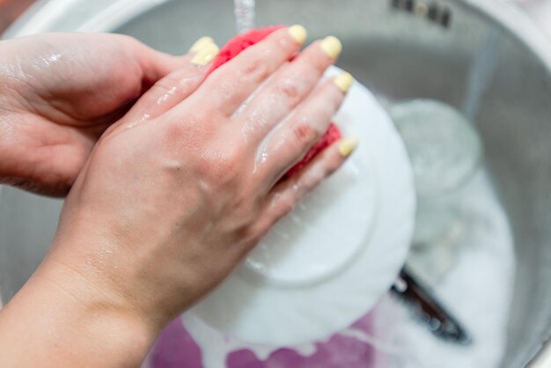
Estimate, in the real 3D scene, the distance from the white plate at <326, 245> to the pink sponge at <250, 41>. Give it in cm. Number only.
13.3
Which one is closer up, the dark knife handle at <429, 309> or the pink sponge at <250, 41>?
pink sponge
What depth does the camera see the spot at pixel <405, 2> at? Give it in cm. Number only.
63.2
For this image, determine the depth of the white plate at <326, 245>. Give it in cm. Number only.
54.3
